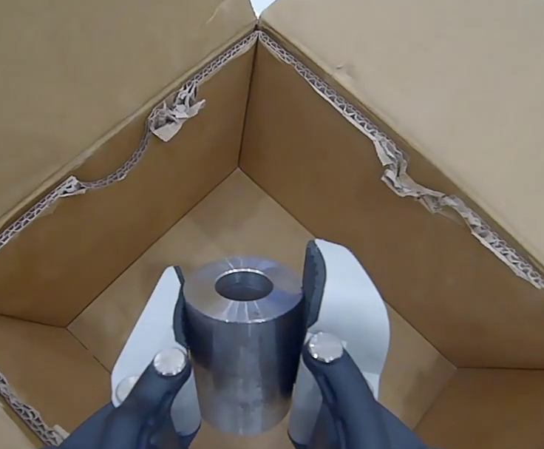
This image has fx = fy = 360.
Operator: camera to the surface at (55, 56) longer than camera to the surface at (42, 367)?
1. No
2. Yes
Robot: 1.
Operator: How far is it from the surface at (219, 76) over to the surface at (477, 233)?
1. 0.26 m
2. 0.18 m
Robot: 2.
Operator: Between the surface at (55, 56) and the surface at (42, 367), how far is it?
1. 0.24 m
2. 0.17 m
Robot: 2.
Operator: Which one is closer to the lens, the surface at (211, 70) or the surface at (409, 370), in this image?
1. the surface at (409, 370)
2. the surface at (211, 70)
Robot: 2.
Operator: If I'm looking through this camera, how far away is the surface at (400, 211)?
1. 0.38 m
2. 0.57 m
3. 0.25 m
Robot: 3.
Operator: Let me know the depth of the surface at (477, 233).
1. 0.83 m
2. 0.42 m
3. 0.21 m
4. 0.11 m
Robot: 3.
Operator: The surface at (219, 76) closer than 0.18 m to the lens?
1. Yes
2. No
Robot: 2.
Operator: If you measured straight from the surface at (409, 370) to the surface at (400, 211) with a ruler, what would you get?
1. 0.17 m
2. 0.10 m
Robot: 1.
